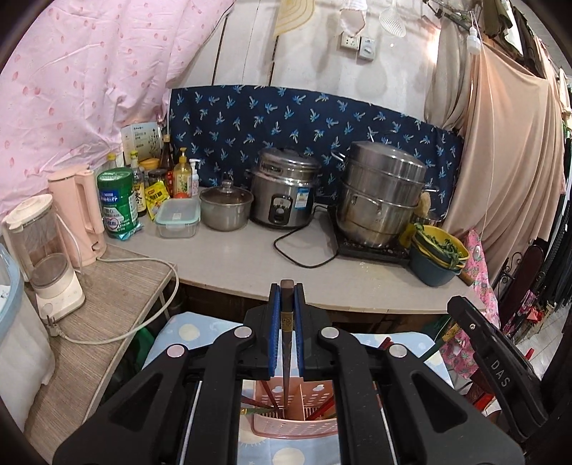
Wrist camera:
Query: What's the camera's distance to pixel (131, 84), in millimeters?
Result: About 527 mm
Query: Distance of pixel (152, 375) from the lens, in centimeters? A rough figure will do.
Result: About 5 cm
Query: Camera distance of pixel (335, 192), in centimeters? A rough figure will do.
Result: About 102 cm
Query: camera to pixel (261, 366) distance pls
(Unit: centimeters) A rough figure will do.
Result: About 6 cm
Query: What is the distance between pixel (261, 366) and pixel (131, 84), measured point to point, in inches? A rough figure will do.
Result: About 37 in
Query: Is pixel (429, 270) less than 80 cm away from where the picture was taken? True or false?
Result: True
